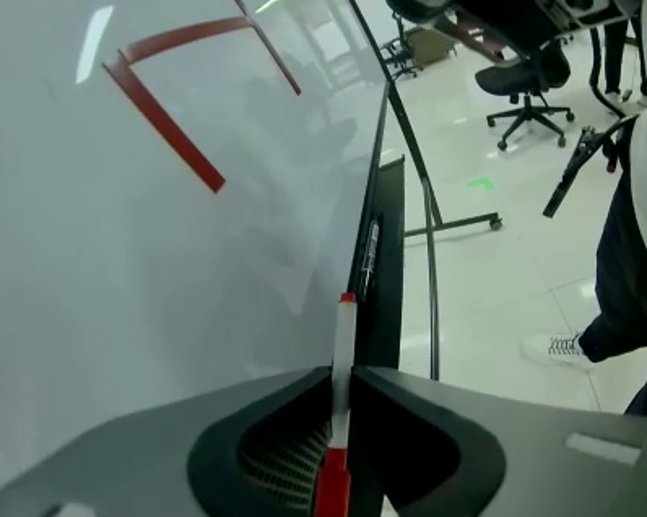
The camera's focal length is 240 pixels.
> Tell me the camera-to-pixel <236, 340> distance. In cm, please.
About 11 centimetres
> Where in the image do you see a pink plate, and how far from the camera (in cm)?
I don't see any pink plate in this image.
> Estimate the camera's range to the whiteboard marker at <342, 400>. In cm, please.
About 10 centimetres
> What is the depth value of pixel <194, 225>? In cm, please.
About 10 centimetres
